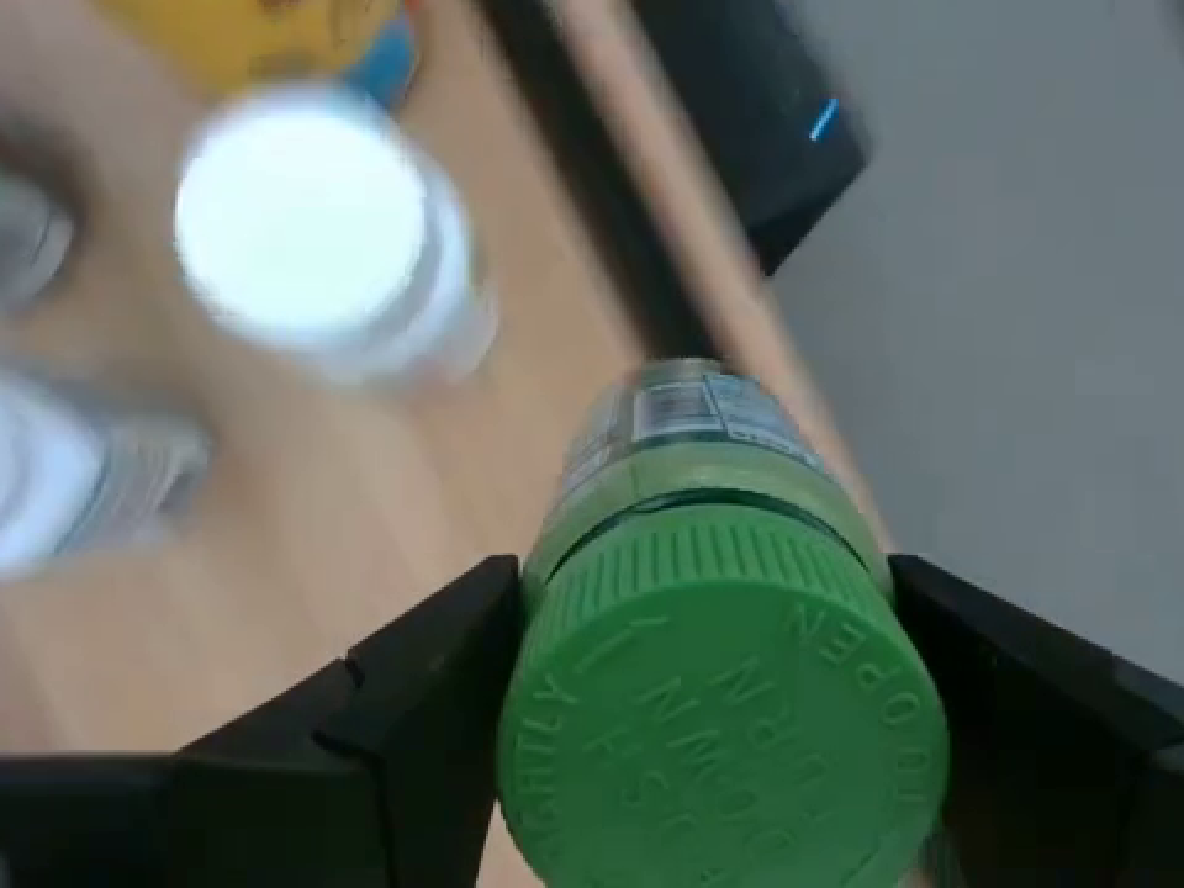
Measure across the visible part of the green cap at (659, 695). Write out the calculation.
Actual size ~ 4.2 cm
Edge pixels: (509, 695), (936, 695)
Size in pixels = 936 - 509 = 427 px
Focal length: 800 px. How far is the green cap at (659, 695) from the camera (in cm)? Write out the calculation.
Depth = focal length * actual size / size in pixels = 800 * 4.2 / 427 = 7.9 cm
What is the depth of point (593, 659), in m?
0.081
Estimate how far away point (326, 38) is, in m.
0.178
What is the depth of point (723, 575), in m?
0.078
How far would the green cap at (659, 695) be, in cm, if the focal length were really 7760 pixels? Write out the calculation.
Depth = focal length * actual size / size in pixels = 7760 * 4.2 / 427 = 76.3 cm
